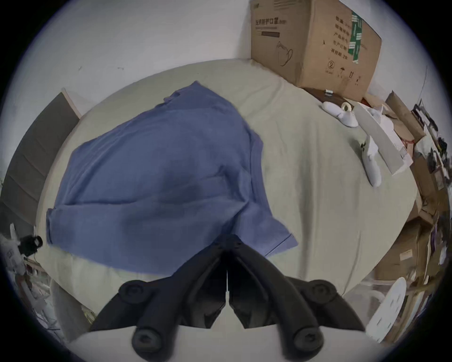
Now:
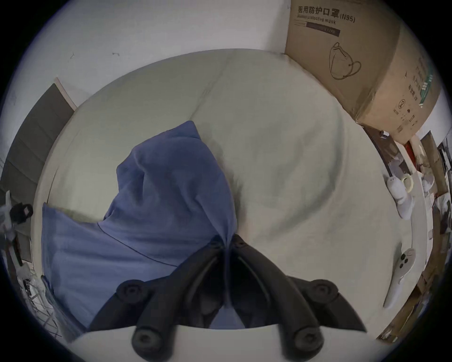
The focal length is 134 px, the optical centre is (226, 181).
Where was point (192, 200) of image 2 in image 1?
[203, 109]
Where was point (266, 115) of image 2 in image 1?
[233, 87]
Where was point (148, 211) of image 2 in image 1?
[181, 115]
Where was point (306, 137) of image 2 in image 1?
[254, 92]
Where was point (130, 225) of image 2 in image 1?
[170, 123]
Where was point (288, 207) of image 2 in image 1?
[246, 109]
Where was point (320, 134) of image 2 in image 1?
[264, 90]
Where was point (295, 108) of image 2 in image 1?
[250, 83]
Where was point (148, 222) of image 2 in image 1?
[181, 119]
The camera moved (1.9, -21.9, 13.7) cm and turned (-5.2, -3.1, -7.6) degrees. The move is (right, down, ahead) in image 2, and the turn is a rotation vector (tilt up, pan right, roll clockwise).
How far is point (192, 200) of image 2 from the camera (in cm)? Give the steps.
Same point in image 1: (203, 109)
Lens distortion: too large to triangulate
Depth by eye: about 13.2 cm
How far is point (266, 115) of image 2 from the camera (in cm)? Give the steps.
Same point in image 1: (233, 87)
Lens distortion: too large to triangulate
Depth by eye: about 19.8 cm
